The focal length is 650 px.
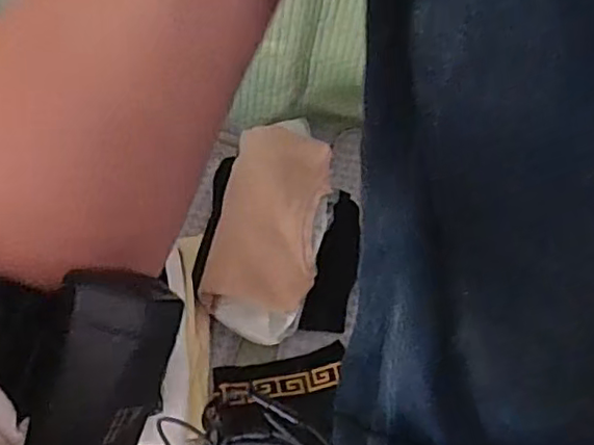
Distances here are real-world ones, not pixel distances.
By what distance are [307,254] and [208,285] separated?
0.16 meters

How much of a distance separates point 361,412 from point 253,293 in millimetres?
368

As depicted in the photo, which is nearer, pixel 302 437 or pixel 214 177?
pixel 302 437

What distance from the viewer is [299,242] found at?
38.65 inches

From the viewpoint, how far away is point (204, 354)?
986 millimetres

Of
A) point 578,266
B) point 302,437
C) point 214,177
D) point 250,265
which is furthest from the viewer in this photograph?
point 214,177

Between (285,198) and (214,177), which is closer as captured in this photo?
(285,198)

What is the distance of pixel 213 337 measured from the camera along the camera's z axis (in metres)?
1.03

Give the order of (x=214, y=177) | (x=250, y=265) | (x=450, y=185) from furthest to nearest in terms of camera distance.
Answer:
(x=214, y=177)
(x=250, y=265)
(x=450, y=185)

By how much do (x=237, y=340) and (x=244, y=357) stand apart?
1.13 inches

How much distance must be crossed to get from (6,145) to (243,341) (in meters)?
0.86

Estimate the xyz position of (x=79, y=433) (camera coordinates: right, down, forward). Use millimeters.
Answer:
(-65, 63, 190)

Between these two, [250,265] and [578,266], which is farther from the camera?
[250,265]

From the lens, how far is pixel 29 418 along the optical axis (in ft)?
0.63

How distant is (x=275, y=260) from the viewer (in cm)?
97.4

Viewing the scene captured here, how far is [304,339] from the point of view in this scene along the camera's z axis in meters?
1.01

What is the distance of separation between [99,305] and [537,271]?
0.983 ft

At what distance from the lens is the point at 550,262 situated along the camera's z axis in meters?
0.40

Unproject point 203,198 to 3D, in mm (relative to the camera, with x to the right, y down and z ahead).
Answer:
(-167, -43, 1149)

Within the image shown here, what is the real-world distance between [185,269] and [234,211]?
0.12m

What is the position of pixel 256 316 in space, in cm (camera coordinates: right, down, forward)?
(-6.2, 14.3, 98.7)

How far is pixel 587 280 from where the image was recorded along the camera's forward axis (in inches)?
14.73

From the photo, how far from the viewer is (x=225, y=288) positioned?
0.98 meters
